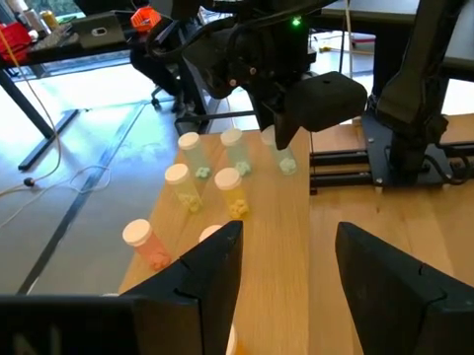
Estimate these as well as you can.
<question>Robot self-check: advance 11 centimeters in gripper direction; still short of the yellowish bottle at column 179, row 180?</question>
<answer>yes</answer>
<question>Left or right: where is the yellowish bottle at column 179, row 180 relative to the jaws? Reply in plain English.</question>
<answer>Left, no doubt.</answer>
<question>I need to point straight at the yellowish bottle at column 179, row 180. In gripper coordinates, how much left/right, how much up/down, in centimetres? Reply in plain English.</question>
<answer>To center the yellowish bottle at column 179, row 180 on the tool axis, the gripper moves 10.3 centimeters to the left and 6.6 centimeters down.</answer>
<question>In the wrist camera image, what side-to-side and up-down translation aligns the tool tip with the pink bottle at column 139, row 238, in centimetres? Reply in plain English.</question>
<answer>Move 13.2 centimeters to the left and 10.6 centimeters down.</answer>
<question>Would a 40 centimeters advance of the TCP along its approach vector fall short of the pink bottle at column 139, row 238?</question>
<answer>no</answer>
